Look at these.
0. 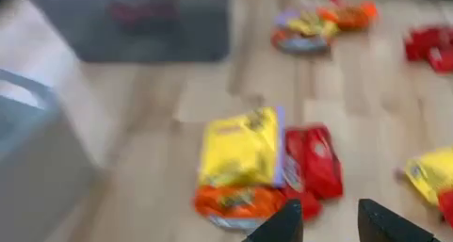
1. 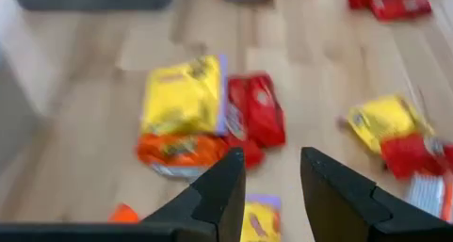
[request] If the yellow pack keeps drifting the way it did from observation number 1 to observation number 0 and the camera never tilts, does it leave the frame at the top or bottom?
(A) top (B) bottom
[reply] B
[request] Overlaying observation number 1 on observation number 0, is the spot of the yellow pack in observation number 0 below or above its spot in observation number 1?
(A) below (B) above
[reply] A
